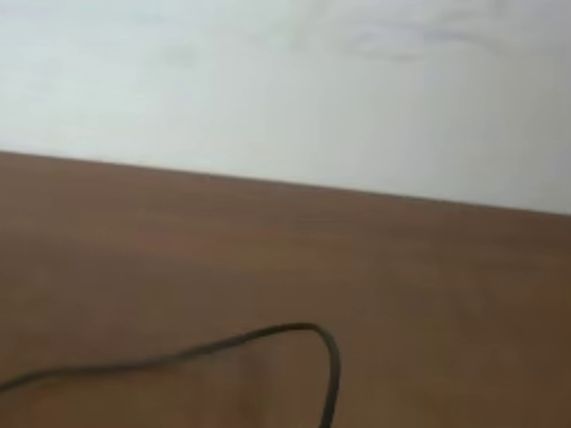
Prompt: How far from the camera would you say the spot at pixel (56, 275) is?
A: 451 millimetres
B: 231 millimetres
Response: A: 451 millimetres

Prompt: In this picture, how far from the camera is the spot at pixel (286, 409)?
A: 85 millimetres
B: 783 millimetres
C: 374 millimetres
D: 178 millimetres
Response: C: 374 millimetres

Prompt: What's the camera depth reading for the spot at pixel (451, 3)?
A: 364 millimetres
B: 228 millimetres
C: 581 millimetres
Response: C: 581 millimetres

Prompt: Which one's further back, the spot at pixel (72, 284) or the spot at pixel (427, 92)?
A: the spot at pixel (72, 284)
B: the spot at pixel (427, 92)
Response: B: the spot at pixel (427, 92)

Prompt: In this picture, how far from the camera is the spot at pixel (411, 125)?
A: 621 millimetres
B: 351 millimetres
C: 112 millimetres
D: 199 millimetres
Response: A: 621 millimetres

